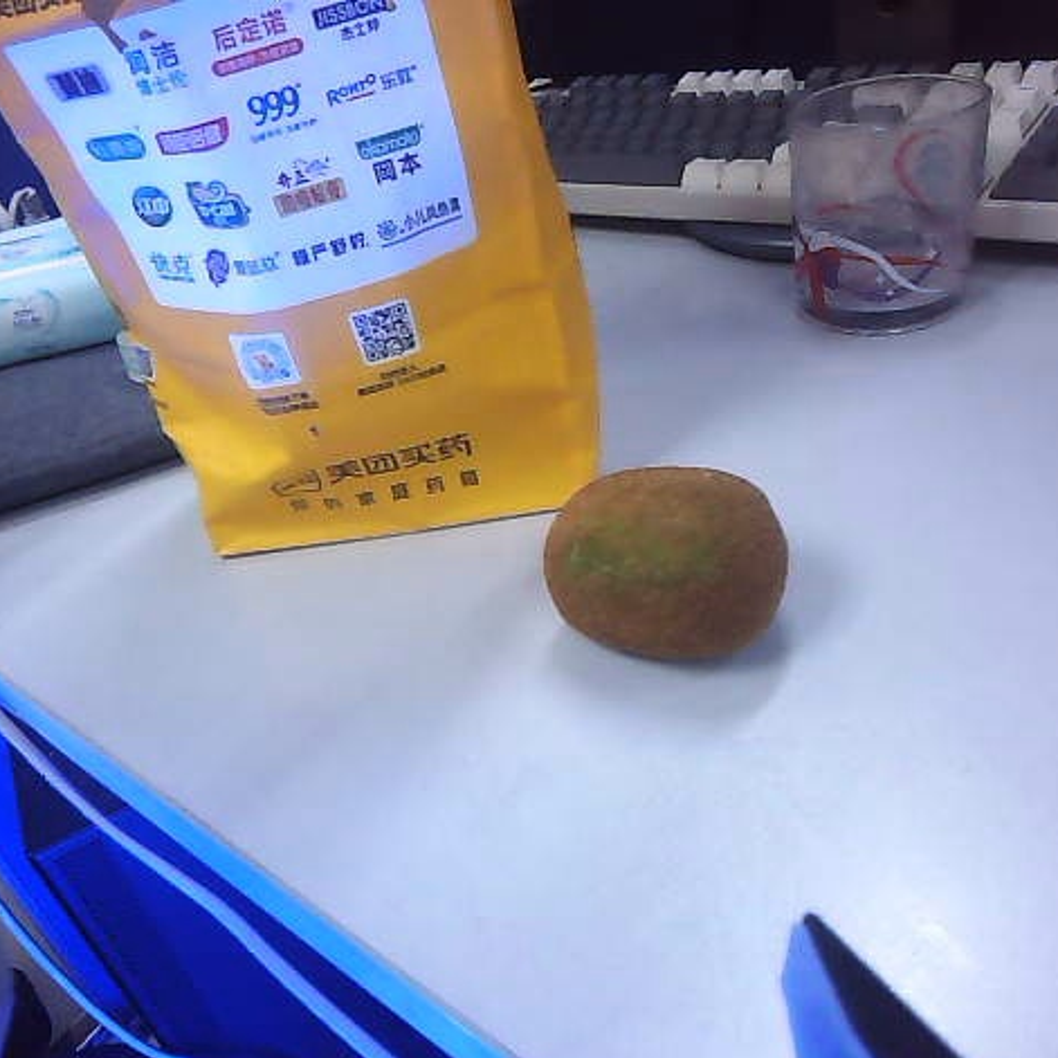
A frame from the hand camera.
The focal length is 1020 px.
Question: What width must the gripper clear to close on the kiwifruit seen at (670,562)? No need to be exact.
Answer: around 71 mm

Question: the depth at the bag seen at (304,250)? No need to be exact.
Answer: around 306 mm

